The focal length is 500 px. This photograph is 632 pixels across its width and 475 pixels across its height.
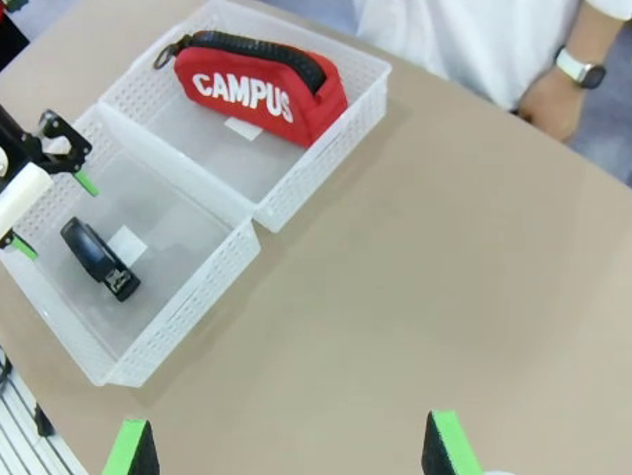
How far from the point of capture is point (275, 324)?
18.97 inches

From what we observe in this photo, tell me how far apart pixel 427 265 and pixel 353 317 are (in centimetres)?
8.7

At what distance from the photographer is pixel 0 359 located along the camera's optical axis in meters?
0.676

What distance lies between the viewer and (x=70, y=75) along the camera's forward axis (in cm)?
73.9

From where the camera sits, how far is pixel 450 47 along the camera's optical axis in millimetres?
618

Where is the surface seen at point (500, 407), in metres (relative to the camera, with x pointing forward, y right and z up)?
(0.408, 0.165, -0.146)

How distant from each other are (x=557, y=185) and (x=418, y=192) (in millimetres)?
152

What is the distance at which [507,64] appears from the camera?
0.606 meters

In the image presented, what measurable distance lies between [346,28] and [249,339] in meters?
1.800

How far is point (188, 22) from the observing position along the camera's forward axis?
0.614 meters

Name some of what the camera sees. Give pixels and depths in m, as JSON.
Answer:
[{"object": "red pouch", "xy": [261, 85], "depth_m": 0.544}]

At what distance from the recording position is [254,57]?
0.509 metres

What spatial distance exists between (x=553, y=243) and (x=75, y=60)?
0.766 metres

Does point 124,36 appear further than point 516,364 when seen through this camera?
Yes

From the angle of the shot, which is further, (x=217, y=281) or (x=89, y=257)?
(x=89, y=257)

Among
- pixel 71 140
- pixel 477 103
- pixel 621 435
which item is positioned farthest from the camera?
pixel 477 103

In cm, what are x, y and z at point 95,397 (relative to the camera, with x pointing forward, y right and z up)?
(47.9, -23.2, -16.7)

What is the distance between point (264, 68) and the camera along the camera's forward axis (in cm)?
51.3
